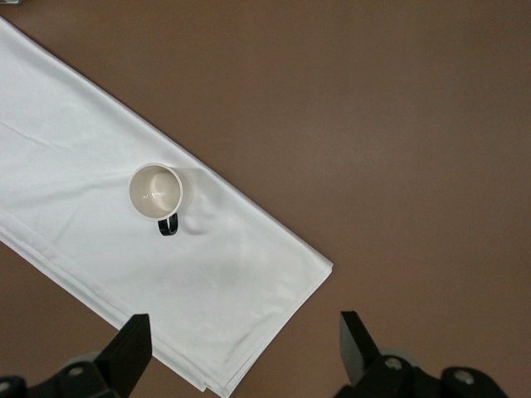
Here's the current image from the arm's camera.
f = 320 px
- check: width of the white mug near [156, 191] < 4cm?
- No
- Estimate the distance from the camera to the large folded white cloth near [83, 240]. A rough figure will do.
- 50cm
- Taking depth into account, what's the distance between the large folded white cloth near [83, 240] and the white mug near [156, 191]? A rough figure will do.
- 15cm
